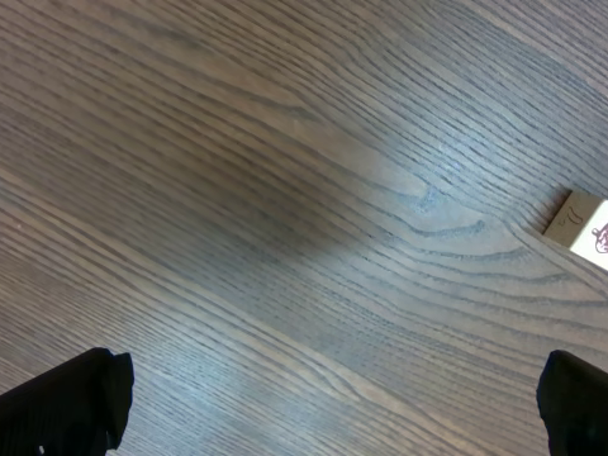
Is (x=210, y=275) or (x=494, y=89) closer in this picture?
(x=494, y=89)

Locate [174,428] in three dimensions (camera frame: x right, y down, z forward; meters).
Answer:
(-0.087, 0.134, 0.276)

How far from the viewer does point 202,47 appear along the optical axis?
22.0cm

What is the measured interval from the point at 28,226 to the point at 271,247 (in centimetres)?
14.5

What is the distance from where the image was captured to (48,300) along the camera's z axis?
25.9 centimetres

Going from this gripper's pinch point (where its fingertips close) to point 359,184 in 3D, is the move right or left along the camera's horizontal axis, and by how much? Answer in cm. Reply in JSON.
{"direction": "right", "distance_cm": 2.9}

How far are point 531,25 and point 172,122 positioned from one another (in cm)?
19.8

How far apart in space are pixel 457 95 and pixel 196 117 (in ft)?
0.468

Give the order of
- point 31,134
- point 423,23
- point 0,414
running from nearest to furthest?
1. point 0,414
2. point 423,23
3. point 31,134

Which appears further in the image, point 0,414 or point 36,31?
point 36,31

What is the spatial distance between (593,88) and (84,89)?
27.7cm

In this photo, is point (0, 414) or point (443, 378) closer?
point (0, 414)

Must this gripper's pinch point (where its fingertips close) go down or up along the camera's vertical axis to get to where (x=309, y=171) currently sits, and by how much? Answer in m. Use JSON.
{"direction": "up", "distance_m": 0.066}

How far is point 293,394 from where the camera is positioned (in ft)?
0.871

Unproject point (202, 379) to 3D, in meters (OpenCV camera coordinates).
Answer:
(-0.065, 0.097, 0.266)

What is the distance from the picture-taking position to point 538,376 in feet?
0.835

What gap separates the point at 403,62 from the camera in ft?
0.711

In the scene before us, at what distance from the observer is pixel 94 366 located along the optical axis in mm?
87

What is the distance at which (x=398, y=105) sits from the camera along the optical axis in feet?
0.728

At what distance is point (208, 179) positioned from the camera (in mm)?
236

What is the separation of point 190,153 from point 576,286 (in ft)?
0.789

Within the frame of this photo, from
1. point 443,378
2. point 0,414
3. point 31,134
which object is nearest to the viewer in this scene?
point 0,414

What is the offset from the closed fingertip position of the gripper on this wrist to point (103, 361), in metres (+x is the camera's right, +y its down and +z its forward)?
(-0.046, -0.005, -0.005)

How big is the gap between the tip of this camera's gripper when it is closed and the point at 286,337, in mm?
165

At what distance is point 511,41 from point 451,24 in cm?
3.3

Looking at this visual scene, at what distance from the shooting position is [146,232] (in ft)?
0.803

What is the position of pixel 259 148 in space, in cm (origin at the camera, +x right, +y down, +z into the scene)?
(-2.5, -4.4, 23.0)
